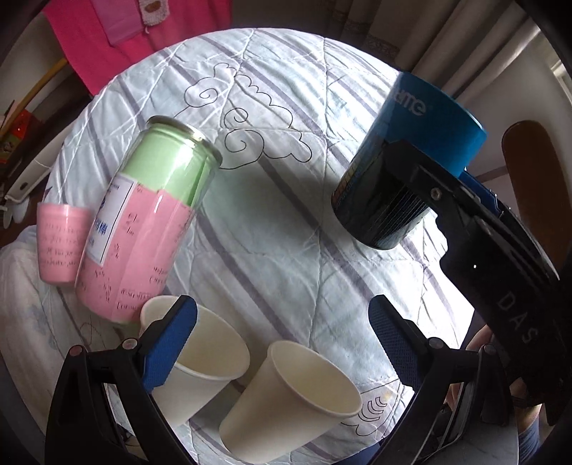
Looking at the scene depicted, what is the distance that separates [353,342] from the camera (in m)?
0.177

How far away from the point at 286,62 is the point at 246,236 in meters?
0.248

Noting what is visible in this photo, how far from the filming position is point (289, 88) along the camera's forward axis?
8.93 inches

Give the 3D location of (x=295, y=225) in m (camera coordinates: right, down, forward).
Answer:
(0.012, -0.008, 0.192)

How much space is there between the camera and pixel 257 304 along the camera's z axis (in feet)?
0.583

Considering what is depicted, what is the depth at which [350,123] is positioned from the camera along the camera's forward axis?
224mm

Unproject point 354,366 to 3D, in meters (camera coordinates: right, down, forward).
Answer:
(0.068, 0.123, 0.171)

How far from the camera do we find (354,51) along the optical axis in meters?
0.259

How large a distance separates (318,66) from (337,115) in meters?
0.102

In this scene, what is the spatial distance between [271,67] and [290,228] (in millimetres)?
220

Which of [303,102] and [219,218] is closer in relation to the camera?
[219,218]

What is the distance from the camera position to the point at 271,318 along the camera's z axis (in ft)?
0.580

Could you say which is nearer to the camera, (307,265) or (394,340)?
(394,340)

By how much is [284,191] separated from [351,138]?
0.102 meters

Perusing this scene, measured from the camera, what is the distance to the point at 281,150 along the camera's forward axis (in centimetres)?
20.6

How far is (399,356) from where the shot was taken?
7.3 cm

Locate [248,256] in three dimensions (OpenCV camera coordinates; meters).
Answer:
(-0.028, 0.018, 0.184)

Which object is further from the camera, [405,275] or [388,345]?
[405,275]

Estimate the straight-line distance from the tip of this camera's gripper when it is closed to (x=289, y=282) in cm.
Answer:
5.3

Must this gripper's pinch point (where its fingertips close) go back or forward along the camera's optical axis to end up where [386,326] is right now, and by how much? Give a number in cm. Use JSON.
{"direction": "back", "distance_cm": 4.3}

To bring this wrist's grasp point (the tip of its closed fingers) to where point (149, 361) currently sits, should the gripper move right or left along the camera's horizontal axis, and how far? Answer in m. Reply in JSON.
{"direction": "left", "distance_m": 0.047}

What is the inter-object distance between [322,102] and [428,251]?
0.208m

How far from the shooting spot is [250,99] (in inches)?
8.54

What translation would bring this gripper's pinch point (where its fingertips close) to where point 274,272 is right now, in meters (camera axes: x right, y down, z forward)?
(-0.006, -0.003, 0.053)

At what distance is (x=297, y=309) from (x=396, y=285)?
9.9cm
